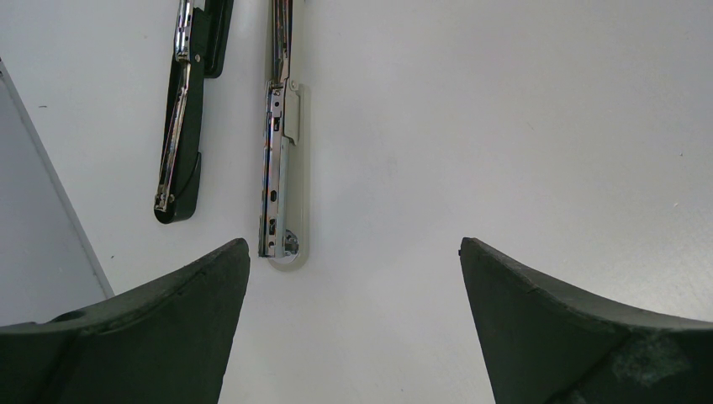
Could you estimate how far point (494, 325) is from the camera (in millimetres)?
115

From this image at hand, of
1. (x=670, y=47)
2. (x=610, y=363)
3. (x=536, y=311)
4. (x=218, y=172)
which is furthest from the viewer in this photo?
(x=218, y=172)

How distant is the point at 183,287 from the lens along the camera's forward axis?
0.307 feet

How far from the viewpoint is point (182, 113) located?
1.007 feet

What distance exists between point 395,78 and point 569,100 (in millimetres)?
123

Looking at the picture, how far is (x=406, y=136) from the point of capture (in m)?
0.276

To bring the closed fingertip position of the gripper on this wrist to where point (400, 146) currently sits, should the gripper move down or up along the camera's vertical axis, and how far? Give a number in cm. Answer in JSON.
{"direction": "up", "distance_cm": 6.2}

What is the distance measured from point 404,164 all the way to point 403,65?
0.077 meters

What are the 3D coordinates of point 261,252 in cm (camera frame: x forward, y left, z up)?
(27.5, 7.4, -3.6)

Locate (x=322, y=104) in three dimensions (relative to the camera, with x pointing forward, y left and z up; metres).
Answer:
(0.298, 0.030, 0.082)

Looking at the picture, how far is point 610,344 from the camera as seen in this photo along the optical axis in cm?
6.3

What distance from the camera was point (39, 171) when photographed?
0.436 metres

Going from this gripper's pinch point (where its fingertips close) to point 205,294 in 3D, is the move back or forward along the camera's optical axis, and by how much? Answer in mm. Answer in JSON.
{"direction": "back", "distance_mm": 44}

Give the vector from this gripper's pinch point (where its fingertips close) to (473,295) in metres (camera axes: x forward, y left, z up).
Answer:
(-0.015, -0.045, -0.016)

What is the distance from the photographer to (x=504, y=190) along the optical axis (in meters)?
0.255

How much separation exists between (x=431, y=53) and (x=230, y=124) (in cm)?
18.2

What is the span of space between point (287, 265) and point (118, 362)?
0.237m

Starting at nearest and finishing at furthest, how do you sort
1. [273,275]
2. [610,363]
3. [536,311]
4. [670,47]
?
[610,363] → [536,311] → [670,47] → [273,275]

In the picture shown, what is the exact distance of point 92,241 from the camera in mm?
371

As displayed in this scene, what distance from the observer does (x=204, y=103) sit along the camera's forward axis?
33.3cm

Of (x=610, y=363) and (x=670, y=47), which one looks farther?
(x=670, y=47)

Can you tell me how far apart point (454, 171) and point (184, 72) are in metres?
0.238

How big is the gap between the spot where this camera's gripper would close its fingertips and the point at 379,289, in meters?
0.139

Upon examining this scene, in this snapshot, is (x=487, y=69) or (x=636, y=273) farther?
(x=487, y=69)

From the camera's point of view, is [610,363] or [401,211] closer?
[610,363]

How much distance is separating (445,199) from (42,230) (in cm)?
43.7

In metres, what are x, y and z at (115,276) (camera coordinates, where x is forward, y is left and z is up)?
(0.360, 0.245, -0.071)
